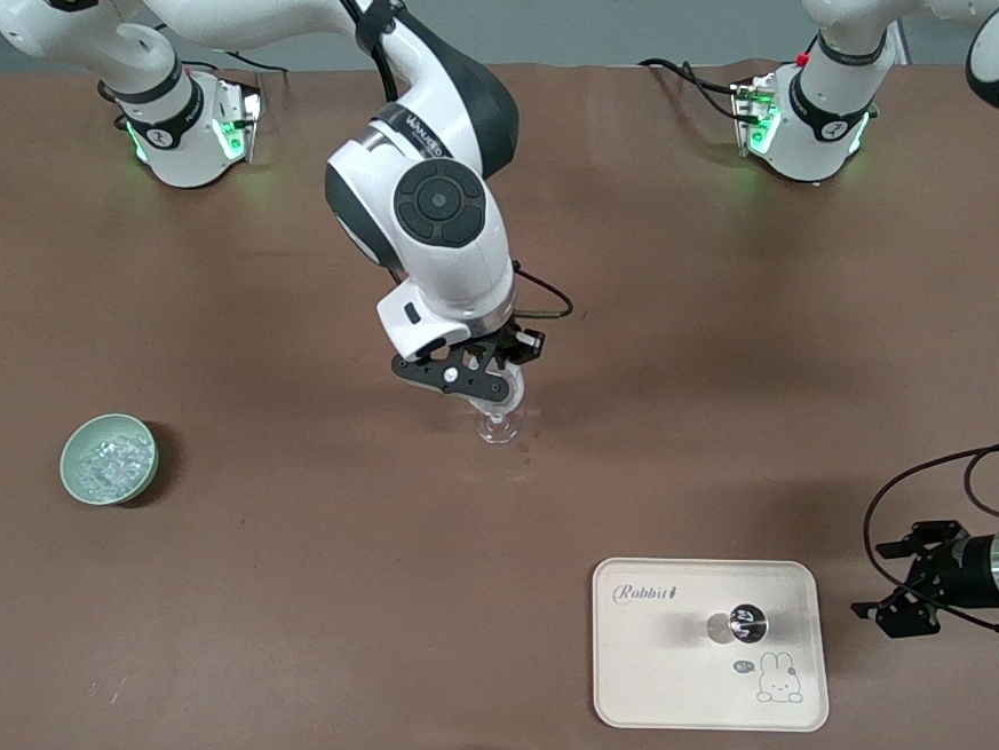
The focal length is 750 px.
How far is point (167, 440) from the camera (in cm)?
113.9
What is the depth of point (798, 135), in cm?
121.3
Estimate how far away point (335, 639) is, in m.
1.03
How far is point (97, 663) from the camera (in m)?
1.03
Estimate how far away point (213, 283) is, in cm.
123.8
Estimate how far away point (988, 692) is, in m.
0.99
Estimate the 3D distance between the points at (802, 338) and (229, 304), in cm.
91.4
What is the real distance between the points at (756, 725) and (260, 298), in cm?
96.4
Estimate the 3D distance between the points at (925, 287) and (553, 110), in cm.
68.4
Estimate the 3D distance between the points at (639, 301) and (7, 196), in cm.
109.5
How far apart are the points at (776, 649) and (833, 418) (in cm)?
35.4
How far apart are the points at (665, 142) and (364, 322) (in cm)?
61.1
